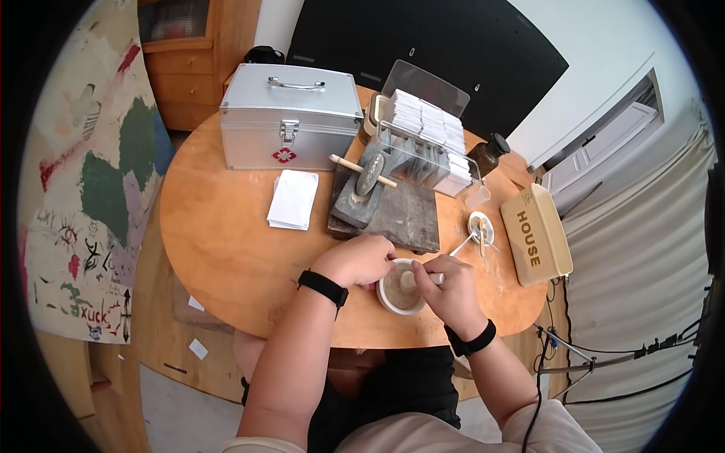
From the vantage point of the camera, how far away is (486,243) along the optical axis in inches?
22.12

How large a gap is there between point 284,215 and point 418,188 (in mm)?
295

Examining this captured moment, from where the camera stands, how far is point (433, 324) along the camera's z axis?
41.9 cm

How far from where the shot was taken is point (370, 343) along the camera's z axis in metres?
0.357

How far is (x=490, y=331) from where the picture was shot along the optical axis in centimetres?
28.7

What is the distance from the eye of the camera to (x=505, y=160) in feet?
5.279

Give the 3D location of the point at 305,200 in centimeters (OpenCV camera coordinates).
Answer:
(-11.0, -3.8, 37.7)

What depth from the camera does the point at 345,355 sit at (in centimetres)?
82.7

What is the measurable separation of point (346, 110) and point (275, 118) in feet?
0.378

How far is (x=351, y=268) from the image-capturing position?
28.8 centimetres

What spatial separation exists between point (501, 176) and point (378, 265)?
745 mm

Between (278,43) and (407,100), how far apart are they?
2.730 ft

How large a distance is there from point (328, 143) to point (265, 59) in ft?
2.985

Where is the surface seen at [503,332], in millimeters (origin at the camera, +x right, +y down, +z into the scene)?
(345, 286, 485)

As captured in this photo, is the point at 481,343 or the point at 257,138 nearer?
the point at 481,343

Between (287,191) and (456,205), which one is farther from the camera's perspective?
(456,205)

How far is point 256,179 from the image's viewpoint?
405mm

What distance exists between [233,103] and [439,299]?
413 millimetres

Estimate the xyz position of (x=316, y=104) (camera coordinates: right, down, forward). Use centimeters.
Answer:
(-8.9, -18.9, 33.0)

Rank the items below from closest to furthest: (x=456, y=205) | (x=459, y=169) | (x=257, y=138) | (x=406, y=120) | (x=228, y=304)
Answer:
(x=228, y=304) < (x=257, y=138) < (x=406, y=120) < (x=459, y=169) < (x=456, y=205)

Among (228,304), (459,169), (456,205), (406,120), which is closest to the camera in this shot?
(228,304)

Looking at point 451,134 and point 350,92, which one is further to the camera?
point 451,134

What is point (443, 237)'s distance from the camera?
53.2 cm
